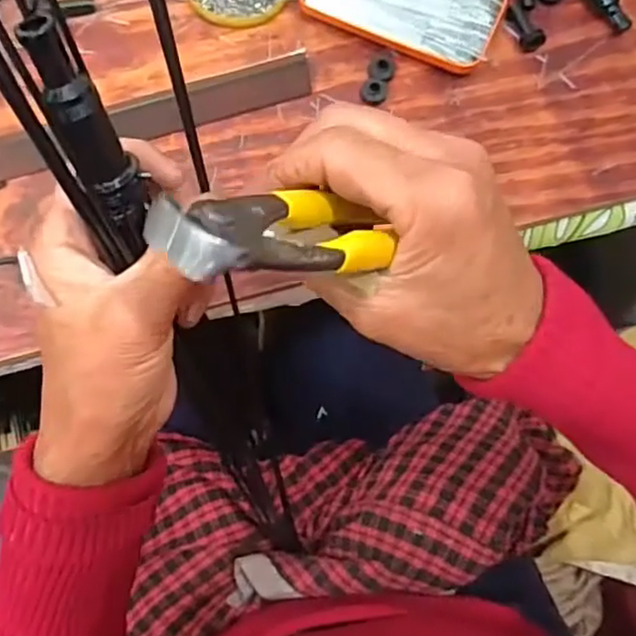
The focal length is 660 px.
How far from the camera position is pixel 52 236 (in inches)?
10.13

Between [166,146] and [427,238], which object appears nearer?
[427,238]

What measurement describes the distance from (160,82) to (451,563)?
0.417m

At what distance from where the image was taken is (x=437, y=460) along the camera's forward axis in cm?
54.0

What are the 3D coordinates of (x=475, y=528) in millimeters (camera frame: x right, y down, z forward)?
(115, 154, 504)

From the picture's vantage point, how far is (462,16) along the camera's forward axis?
0.485m

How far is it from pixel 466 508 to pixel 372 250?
32.9 cm

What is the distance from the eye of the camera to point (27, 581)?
0.278 meters

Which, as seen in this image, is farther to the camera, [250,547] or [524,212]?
[250,547]

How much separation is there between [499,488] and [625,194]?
23.5 centimetres

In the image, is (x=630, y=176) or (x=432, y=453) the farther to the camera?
(x=432, y=453)

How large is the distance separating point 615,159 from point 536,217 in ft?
0.234

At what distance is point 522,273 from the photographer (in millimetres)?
249

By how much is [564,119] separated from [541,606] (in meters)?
0.386

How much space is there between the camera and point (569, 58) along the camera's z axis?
1.630 feet

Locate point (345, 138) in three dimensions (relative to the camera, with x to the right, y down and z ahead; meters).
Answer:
(0.009, -0.062, 0.224)

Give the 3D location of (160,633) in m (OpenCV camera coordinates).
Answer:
(-0.124, 0.246, 0.526)

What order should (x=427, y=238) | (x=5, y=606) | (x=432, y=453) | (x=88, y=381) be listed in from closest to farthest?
(x=427, y=238), (x=88, y=381), (x=5, y=606), (x=432, y=453)

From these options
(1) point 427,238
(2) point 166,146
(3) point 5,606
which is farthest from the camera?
(2) point 166,146

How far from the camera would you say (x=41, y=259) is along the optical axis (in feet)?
0.836

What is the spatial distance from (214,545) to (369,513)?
13.3 centimetres

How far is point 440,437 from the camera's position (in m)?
0.561

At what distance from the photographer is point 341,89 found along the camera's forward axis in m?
0.482
